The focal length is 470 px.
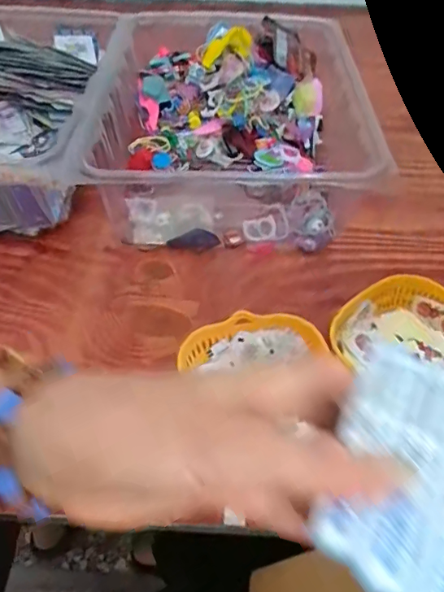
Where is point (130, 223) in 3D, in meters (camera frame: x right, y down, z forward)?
(-0.120, -0.096, 0.618)

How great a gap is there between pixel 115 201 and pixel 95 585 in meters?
0.571

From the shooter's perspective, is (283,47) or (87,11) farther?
(87,11)

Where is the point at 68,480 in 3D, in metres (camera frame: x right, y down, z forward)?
(-0.050, 0.060, 0.154)

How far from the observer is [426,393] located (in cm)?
19.7

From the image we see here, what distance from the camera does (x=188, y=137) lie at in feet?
2.345

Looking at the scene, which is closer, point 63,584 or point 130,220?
point 130,220

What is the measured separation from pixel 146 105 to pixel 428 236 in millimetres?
458

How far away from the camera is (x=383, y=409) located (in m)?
0.202

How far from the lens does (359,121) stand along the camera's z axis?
573mm

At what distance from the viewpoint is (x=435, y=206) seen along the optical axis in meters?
0.662

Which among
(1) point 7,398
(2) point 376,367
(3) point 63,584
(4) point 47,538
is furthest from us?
(4) point 47,538

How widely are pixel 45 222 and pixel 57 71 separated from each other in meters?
0.253

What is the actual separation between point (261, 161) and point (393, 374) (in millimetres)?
536

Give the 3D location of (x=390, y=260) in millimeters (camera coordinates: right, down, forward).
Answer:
(216, -45, 600)

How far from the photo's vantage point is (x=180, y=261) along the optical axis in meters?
0.594

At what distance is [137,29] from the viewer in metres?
0.742

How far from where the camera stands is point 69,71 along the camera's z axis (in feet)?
2.299

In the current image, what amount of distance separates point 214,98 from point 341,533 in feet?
2.200

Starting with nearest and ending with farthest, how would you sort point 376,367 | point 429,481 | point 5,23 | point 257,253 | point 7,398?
1. point 7,398
2. point 429,481
3. point 376,367
4. point 257,253
5. point 5,23

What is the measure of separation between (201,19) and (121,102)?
0.292m

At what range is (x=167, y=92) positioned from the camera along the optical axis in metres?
0.738

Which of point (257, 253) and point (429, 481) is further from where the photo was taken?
point (257, 253)
